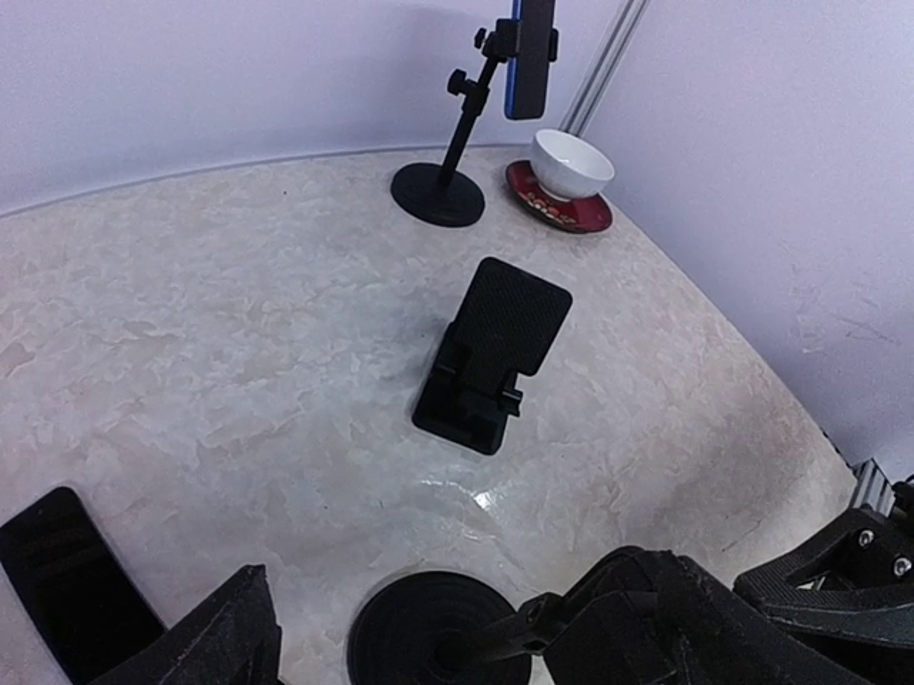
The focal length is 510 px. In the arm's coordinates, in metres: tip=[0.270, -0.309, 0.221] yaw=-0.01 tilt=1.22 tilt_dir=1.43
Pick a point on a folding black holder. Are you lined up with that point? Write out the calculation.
Folding black holder: at (503, 331)
Spot straight below the gripper: (343, 672)
Error right in the picture ≈ 0.077 m
Error up in the picture ≈ 0.214 m
Picture right, in the arm's axes = (cos(yaw), sin(yaw)) = (cos(-0.01), sin(-0.01)) = (1.000, -0.010)
Picture up, in the arm's axes = (-sin(yaw), cos(yaw)) = (0.010, 1.000)
Move = error right × picture right + error up × picture up = 0.077 × (1.000, -0.010) + 0.214 × (0.010, 1.000) = (0.079, 0.213) m
Target = tip + move = (0.270, -0.309) + (0.079, 0.213) = (0.349, -0.096) m
Distance to move = √(0.079² + 0.213²) = 0.227 m
Lined up (within 0.02 m)? 0.227 ≥ 0.02, so no
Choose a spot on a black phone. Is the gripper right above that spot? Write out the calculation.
Black phone: at (83, 605)
Spot straight below the gripper: (343, 672)
Error right in the picture ≈ -0.156 m
Error up in the picture ≈ 0.004 m
Picture right, in the arm's axes = (cos(yaw), sin(yaw)) = (cos(-0.01), sin(-0.01)) = (1.000, -0.010)
Picture up, in the arm's axes = (-sin(yaw), cos(yaw)) = (0.010, 1.000)
Move = error right × picture right + error up × picture up = -0.156 × (1.000, -0.010) + 0.004 × (0.010, 1.000) = (-0.156, 0.006) m
Target = tip + move = (0.270, -0.309) + (-0.156, 0.006) = (0.114, -0.303) m
Distance to move = √((-0.156)² + 0.006²) = 0.156 m
Lined up (within 0.02 m)? 0.156 ≥ 0.02, so no
